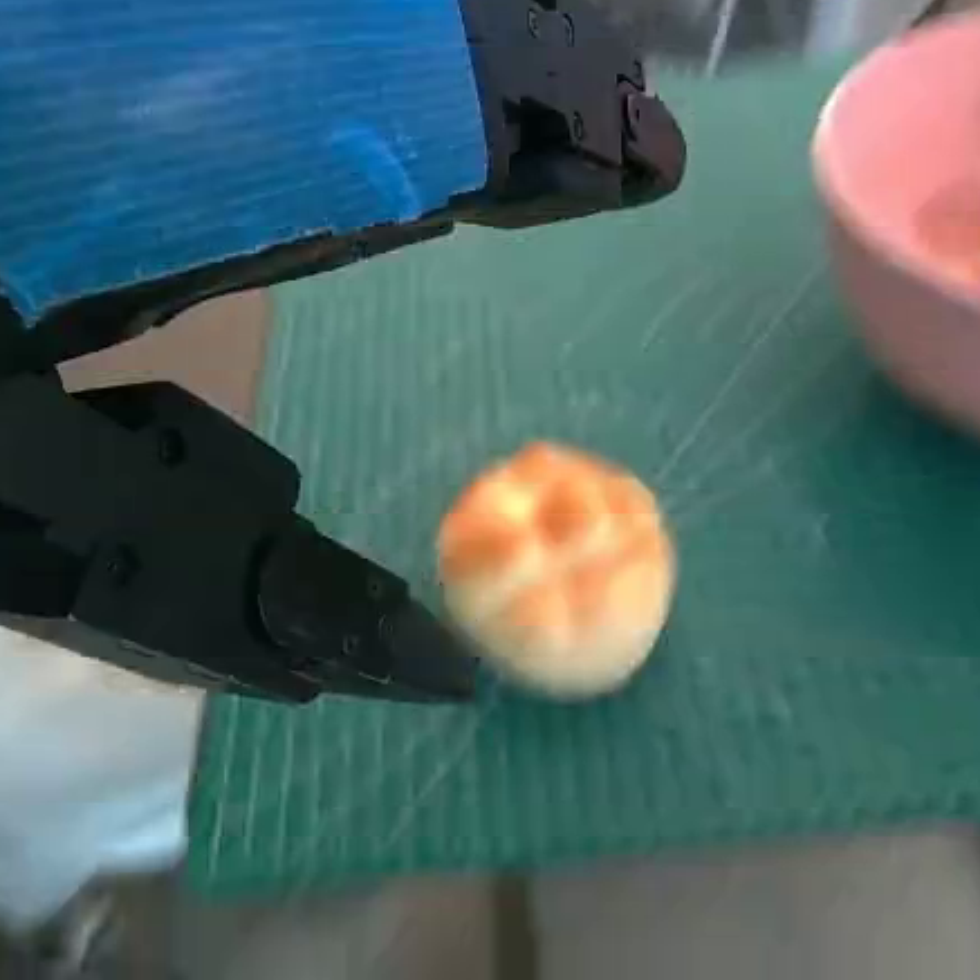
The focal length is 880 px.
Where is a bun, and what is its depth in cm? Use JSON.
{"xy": [557, 568], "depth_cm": 24.5}
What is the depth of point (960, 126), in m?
0.354
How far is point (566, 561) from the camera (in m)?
0.245
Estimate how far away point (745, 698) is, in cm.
27.5
